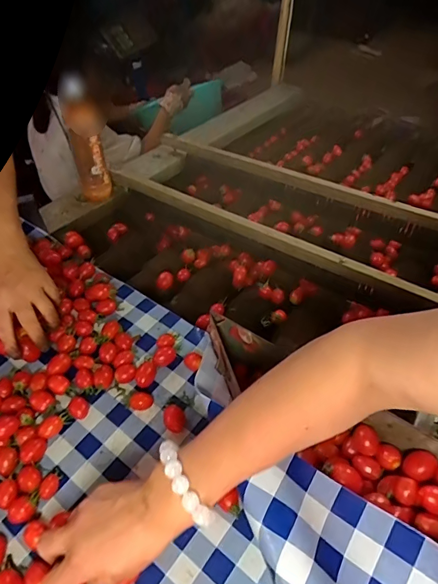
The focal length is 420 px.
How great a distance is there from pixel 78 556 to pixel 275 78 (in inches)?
62.35

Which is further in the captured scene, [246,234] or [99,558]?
[246,234]

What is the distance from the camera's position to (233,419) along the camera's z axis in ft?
1.157

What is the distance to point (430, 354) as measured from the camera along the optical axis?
29.0cm

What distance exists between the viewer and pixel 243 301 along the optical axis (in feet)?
2.245

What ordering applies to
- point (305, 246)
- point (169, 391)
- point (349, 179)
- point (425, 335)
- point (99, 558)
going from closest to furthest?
point (425, 335), point (99, 558), point (169, 391), point (305, 246), point (349, 179)

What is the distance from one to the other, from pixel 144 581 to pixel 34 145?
1607mm

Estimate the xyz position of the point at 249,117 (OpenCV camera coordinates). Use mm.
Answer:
(94, -538, 1277)

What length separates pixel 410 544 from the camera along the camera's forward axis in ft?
1.133

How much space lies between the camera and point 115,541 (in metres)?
0.340

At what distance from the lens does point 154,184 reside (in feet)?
2.709

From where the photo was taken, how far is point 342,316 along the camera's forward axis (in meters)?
0.680

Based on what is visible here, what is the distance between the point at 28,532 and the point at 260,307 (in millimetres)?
429

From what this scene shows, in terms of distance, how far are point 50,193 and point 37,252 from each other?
1.161 metres

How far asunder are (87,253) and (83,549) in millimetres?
485

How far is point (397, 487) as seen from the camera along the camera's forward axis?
397 millimetres

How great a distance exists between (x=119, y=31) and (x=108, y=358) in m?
1.957

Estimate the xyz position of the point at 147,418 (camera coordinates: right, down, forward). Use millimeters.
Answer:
(-88, 157, 512)

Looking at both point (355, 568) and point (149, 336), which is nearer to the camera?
point (355, 568)

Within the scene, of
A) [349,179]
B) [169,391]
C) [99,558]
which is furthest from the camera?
[349,179]

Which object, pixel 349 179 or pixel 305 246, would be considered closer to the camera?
pixel 305 246

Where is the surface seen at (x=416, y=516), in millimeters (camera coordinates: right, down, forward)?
(178, 202, 374)

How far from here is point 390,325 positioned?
0.334 meters
